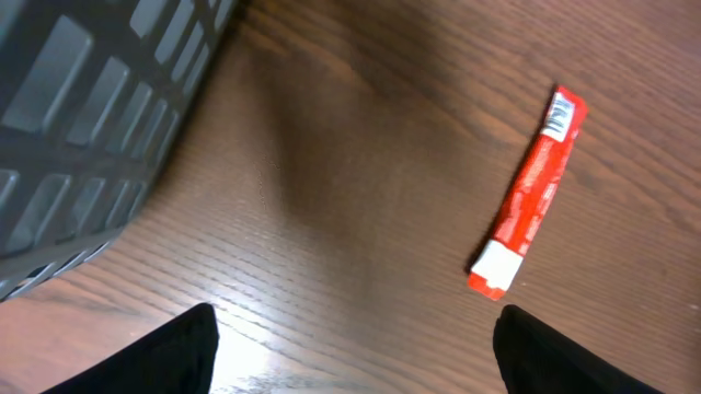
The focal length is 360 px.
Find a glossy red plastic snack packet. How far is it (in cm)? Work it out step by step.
Pixel: (531, 193)
Edges: (483, 293), (577, 96)
Span in the image = √((577 - 483)² + (293 - 96)²) = 218 px
Physical span ≈ 15.5 cm
Distance = focal length × physical span / span in the image = 360 × 15.5 / 218 = 25.6 cm
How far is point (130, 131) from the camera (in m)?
0.127
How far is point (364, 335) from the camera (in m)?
0.231
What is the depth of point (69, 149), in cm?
9.5
